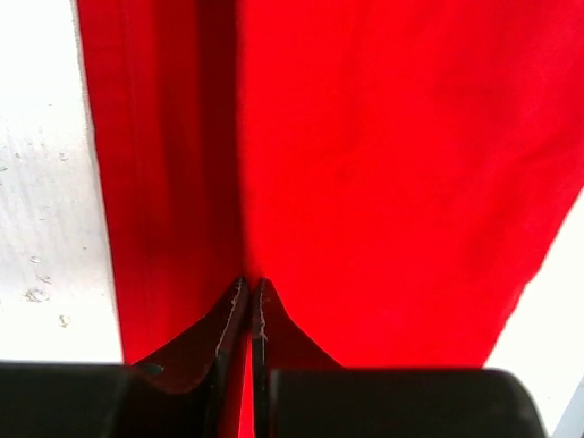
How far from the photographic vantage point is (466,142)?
0.18 meters

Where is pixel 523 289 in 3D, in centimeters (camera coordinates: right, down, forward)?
(12.3, 3.8, 23.8)

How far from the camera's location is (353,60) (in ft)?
0.48

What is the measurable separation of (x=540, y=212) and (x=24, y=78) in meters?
0.21

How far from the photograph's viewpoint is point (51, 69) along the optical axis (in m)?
0.12

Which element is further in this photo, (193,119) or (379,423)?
(193,119)

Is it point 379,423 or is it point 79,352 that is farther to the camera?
point 79,352

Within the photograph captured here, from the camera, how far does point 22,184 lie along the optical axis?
0.425 feet

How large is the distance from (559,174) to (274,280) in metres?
0.14

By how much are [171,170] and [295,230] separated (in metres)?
0.05

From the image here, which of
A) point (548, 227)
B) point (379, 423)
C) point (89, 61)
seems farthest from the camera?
point (548, 227)

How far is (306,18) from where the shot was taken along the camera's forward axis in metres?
0.13

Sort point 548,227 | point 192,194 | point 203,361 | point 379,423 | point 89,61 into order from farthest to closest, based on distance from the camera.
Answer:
point 548,227
point 192,194
point 89,61
point 203,361
point 379,423

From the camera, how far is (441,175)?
18.3cm

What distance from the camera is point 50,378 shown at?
32 mm

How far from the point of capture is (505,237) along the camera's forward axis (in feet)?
0.68

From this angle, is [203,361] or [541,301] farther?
[541,301]

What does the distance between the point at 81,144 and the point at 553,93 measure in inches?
6.91

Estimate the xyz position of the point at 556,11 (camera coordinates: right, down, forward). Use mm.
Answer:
(92, -72, 160)

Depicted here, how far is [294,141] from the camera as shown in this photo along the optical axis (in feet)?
0.49

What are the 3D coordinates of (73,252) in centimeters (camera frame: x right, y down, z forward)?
(-7.5, 1.1, 14.6)

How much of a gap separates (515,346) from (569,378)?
92mm

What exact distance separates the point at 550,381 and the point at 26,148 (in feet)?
1.17
